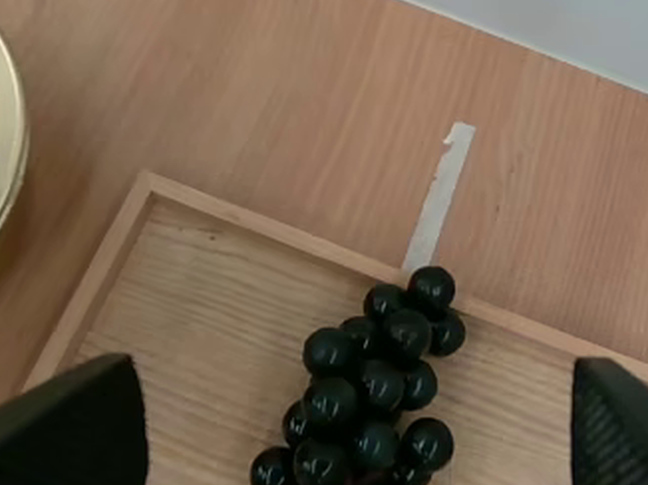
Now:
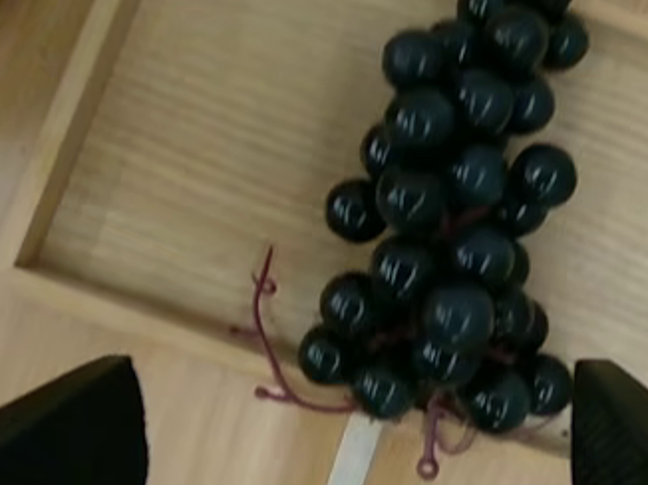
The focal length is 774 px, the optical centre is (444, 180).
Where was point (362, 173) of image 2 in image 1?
[283, 443]
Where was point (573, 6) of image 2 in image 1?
[453, 306]
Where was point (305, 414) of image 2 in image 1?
out of view
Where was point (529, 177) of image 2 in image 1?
[416, 446]
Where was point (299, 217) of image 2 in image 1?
[227, 479]
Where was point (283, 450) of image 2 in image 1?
out of view
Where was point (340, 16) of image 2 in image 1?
[271, 309]
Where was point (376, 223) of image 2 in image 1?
out of view
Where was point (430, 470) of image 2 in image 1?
out of view
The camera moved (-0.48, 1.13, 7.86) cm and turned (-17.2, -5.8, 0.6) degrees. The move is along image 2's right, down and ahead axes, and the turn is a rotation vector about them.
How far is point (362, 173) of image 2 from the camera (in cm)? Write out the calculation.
In image 1: (283, 443)
Lens distortion: small
Without the rotation = (283, 443) rotated by (17.2, 5.8, -0.6) degrees = (372, 200)
Disparity in y = 200 - 173 = 27 px
Pixels from centre = 200 - 180 = 20 px
Depth = (focal length · move down - pixels from centre · move ahead) / disparity = (774 · 1.13 - 20 · 7.86) / 27 = (874.62 - 157.2) / 27 = 717.42 / 27 = 26.6 cm
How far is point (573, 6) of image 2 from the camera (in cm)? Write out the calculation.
In image 1: (453, 306)
Lens distortion: small
Without the rotation = (453, 306) rotated by (17.2, 5.8, -0.6) degrees = (532, 71)
Disparity in y = 71 - 6 = 65 px
Pixels from centre = 71 - 180 = -109 px
Depth = (focal length · move down - pixels from centre · move ahead) / disparity = (774 · 1.13 - (-109) · 7.86) / 65 = (874.62 - (-856.74)) / 65 = 1731.36 / 65 = 26.6 cm
